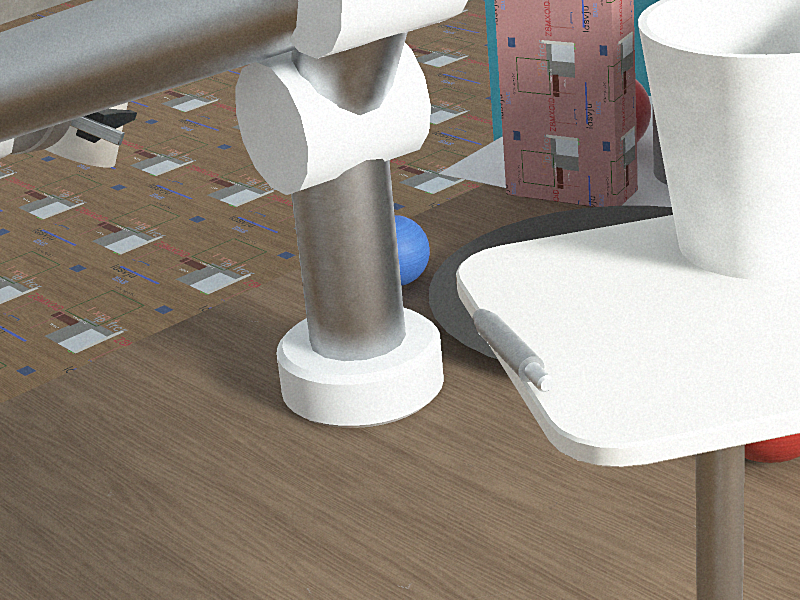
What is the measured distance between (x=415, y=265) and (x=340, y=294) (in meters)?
0.17

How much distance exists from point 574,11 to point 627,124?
9.6 centimetres

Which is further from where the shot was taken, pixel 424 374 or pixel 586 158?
pixel 586 158

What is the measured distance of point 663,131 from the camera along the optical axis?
1.763ft

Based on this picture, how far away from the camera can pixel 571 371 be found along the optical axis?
495 mm

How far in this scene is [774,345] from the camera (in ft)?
1.64

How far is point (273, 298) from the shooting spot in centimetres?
109.2

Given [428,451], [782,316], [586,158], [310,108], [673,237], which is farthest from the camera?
[586,158]

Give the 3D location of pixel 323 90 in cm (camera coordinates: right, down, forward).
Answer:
(-4.0, -11.0, 84.5)

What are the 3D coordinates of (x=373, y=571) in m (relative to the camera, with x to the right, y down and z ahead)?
(-0.013, 0.135, 0.804)

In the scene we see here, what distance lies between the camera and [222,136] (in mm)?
3660

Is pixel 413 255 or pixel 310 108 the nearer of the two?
pixel 310 108

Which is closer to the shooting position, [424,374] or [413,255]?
[424,374]

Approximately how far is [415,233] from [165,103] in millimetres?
2922

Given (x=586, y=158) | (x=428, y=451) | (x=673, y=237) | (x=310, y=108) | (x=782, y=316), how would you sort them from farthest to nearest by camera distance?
(x=586, y=158), (x=428, y=451), (x=310, y=108), (x=673, y=237), (x=782, y=316)

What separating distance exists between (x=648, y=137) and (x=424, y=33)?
299.1cm

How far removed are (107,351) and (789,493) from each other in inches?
80.51

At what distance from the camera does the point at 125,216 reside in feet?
10.78

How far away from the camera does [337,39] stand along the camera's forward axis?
784mm

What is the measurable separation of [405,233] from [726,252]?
1.769 feet

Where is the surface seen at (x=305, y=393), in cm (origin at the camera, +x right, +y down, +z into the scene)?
(-5.4, 5.4, 92.8)

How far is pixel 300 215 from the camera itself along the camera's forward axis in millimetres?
902

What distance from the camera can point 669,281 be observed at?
0.54 m
